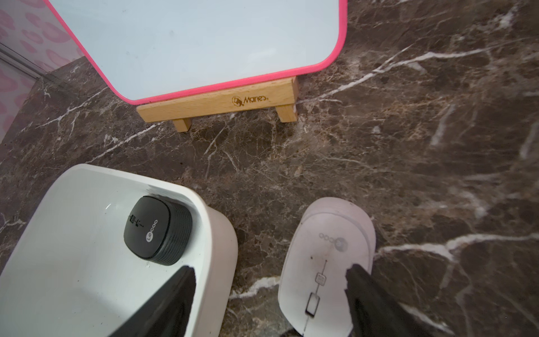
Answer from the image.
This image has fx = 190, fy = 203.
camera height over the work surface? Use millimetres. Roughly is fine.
approx. 184 millimetres
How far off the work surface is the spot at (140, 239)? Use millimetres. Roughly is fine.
approx. 34 millimetres
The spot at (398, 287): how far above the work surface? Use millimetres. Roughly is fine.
approx. 0 millimetres
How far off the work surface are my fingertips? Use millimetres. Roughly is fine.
approx. 82 millimetres
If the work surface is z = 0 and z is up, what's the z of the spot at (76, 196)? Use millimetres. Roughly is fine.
approx. 46 millimetres
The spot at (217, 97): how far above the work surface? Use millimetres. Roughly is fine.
approx. 59 millimetres
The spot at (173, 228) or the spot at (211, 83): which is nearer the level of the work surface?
the spot at (173, 228)
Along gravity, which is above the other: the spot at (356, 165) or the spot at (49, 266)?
the spot at (49, 266)
